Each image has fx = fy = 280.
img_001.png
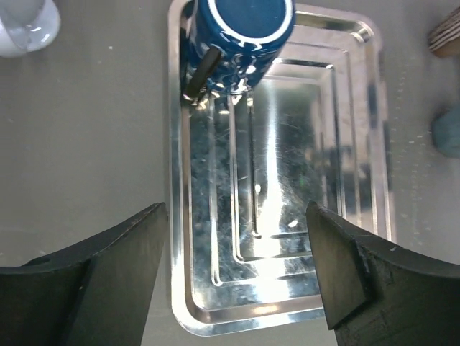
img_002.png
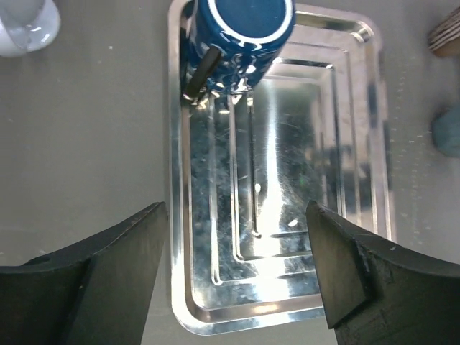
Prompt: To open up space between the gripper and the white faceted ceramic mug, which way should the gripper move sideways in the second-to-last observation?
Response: Right.

